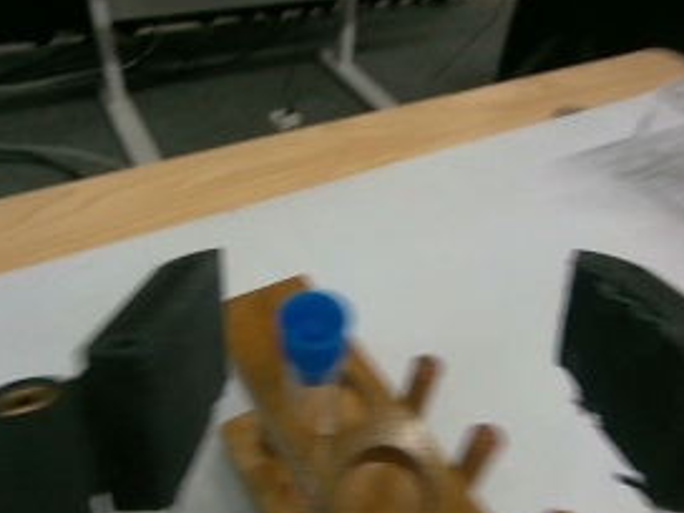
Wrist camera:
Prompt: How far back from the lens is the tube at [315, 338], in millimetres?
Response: approximately 121 millimetres

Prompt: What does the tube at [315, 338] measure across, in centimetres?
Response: approximately 1.2 centimetres

